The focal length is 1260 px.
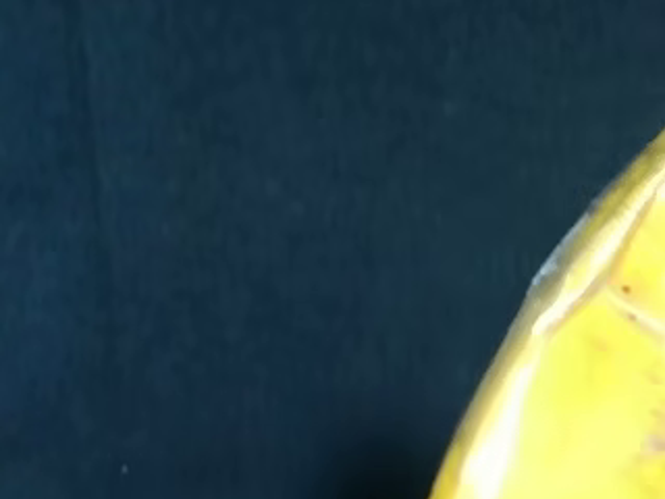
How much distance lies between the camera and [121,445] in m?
0.183

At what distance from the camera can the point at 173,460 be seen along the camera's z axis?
0.597 ft

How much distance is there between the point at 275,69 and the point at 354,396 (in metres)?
0.047

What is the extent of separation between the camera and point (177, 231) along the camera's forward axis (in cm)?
18.2

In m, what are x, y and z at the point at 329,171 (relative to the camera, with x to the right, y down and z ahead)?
(0.000, -0.011, 0.178)

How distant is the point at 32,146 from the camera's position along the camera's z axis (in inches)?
7.29

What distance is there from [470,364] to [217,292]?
3.7cm

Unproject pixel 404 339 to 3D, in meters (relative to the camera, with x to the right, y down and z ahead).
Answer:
(0.010, 0.013, 0.176)

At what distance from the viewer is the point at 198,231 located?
0.181 metres

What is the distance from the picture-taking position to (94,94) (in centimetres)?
18.4

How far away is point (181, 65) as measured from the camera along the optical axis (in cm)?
18.2

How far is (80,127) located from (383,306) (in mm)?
50

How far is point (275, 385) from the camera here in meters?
0.179

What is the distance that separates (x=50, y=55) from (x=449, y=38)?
0.187 feet

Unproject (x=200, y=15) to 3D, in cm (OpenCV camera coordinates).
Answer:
(-1.9, -3.3, 18.1)

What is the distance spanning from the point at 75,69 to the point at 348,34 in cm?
3.9

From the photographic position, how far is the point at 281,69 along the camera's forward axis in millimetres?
179

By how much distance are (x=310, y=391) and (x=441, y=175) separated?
0.116ft
